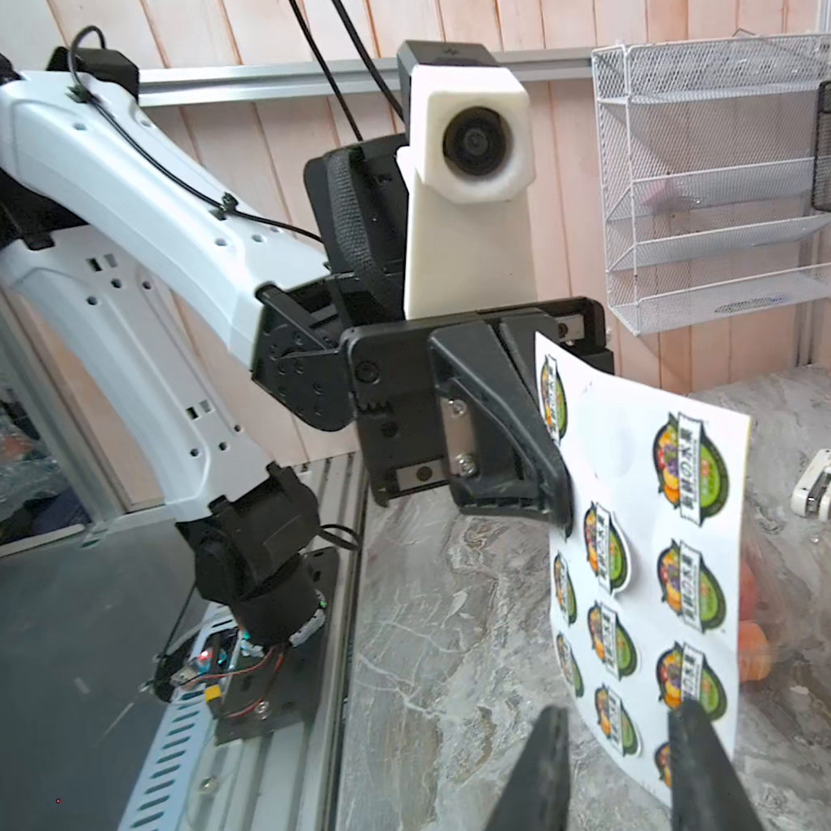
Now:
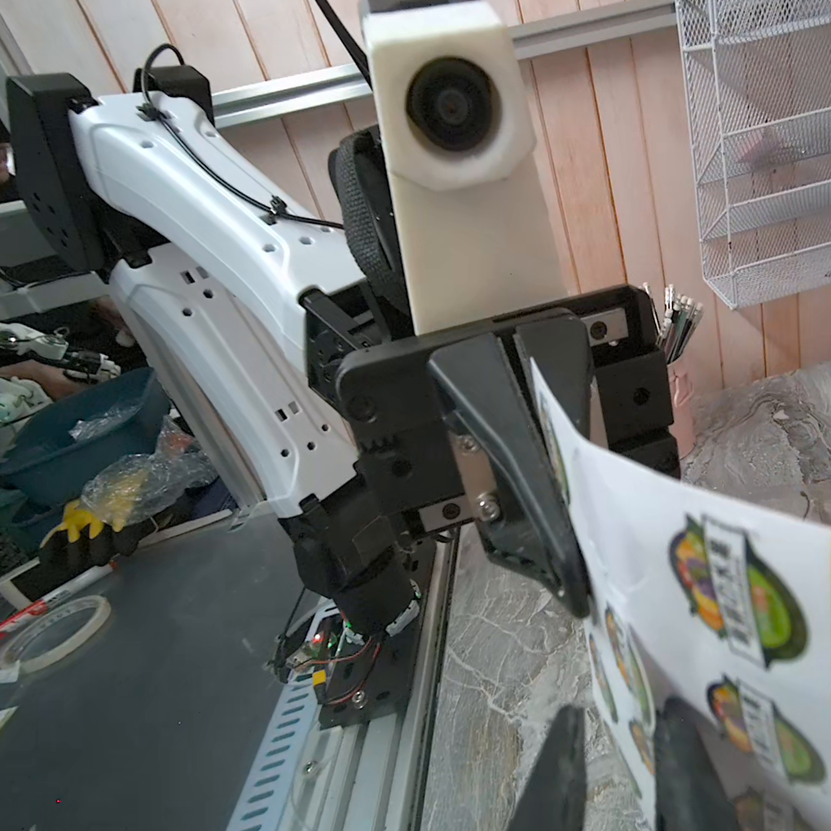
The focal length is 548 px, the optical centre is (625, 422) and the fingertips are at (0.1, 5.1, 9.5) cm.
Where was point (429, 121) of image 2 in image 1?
[456, 151]
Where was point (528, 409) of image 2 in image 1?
[518, 377]
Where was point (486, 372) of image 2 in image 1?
[482, 347]
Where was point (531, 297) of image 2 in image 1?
[507, 299]
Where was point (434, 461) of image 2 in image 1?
[420, 425]
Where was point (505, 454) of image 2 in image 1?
[503, 407]
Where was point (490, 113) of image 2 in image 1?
[503, 150]
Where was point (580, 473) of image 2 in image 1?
[585, 406]
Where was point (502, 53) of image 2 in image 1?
[520, 110]
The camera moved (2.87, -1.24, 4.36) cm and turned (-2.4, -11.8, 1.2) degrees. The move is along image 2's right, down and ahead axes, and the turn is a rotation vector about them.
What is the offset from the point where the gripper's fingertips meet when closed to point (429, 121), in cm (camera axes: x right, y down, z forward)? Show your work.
Match in image 1: (456, 151)
Lens distortion: small
Without the rotation = (456, 151) rotated by (2.4, 11.8, -1.2) degrees = (566, 136)
Disparity in x = 566 − 429 = 137 px
Pixels from centre = 566 − 625 = -59 px
Depth = (focal length × move right − pixels from centre × move ahead) ÷ disparity = (548 × 2.87 − (-59) × 4.36) ÷ 137 = (1572.76 − (-257.24)) ÷ 137 = 1830 ÷ 137 = 13.4 cm
Right of the camera ≈ -4.8 cm
Down from the camera ≈ -6.9 cm
Offset = (right, down, depth) − fingertips = (-4.8, -6.9, 13.4) − (0.1, 5.1, 9.5) = (-4.9, -12.0, 3.9) cm
Would the fingertips close on that exact spot? no
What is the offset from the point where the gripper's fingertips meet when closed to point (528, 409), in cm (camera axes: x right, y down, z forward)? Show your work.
Match in image 1: (518, 377)
Lens distortion: small
Without the rotation = (518, 377) rotated by (2.4, 11.8, -1.2) degrees = (631, 356)
Disparity in x = 631 − 528 = 103 px
Pixels from centre = 631 − 625 = 6 px
Depth = (focal length × move right − pixels from centre × move ahead) ÷ disparity = (548 × 2.87 − 6 × 4.36) ÷ 103 = (1572.76 − 26.16) ÷ 103 = 1546.6 ÷ 103 = 15.0 cm
Right of the camera = (x − centre x) × depth ÷ focal length = (528 − 625) × 15.0 ÷ 548 = -2.7 cm
Down from the camera = (y − centre y) × depth ÷ focal length = (409 − 422) × 15.0 ÷ 548 = -0.4 cm
Offset = (right, down, depth) − fingertips = (-2.7, -0.4, 15.0) − (0.1, 5.1, 9.5) = (-2.8, -5.5, 5.5) cm
Would the fingertips close on that exact spot? no
